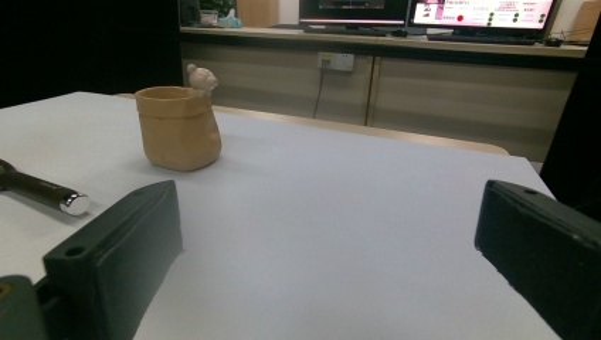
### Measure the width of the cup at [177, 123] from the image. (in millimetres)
Roughly 77 mm.

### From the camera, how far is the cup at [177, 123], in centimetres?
It's 30.8 cm away.

